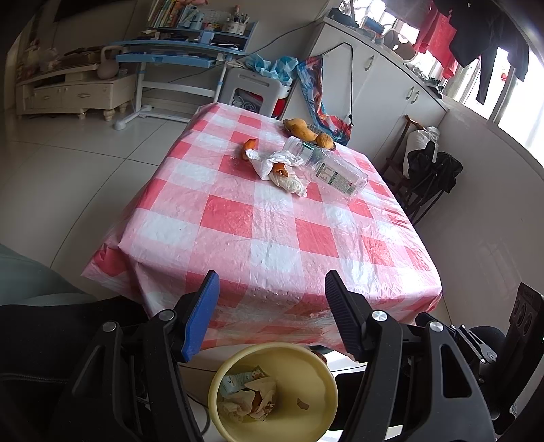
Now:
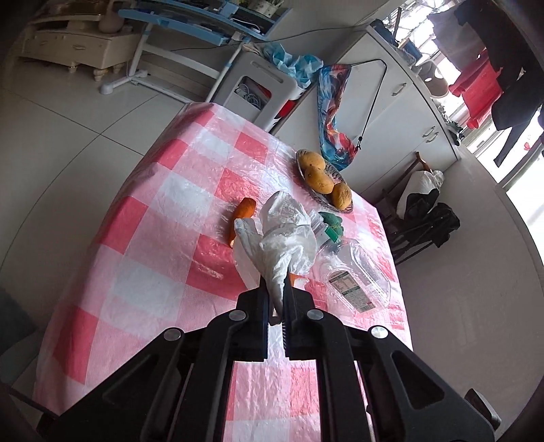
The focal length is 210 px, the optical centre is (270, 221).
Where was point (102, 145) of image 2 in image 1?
[129, 166]
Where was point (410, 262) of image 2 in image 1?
[429, 220]
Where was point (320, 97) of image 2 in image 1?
[303, 89]
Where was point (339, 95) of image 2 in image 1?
[319, 82]
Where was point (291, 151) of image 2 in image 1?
[279, 122]
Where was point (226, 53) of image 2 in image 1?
[215, 73]
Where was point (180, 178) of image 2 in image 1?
[207, 134]
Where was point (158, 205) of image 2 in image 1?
[197, 144]
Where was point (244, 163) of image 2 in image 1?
[246, 128]
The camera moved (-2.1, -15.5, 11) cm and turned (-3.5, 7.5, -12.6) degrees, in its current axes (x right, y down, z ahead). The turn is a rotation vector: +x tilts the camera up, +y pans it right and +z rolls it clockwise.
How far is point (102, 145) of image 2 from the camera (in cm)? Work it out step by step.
Match in image 1: (129, 166)
Lens distortion: too large to triangulate
Depth by eye ≈ 58.6 cm
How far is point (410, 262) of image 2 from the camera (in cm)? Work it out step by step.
Match in image 1: (429, 220)
Lens distortion: too large to triangulate
Depth by eye ≈ 120.9 cm
